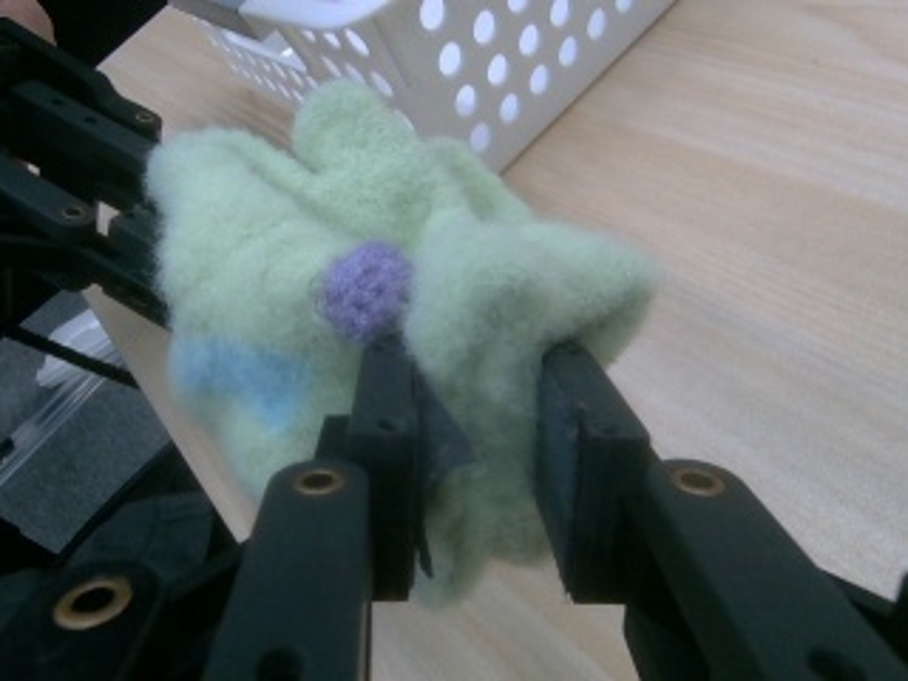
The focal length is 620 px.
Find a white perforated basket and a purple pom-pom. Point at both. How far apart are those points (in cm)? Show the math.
White perforated basket: at (478, 63), depth ~ 19.0 cm
Purple pom-pom: at (367, 279), depth ~ 9.3 cm
Gap in the image plane ~ 8.1 cm
Depth gap = 19.0 - 9.3 = 9.7 cm
Total distance = sqrt(gap in the image plane**2 + depth gap**2) = sqrt(8.1**2 + 9.7**2) = 12.6 cm
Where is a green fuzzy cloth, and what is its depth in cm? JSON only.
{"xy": [526, 282], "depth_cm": 8.7}
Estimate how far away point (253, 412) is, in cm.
10.0
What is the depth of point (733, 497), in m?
0.065
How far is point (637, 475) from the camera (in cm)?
7.1
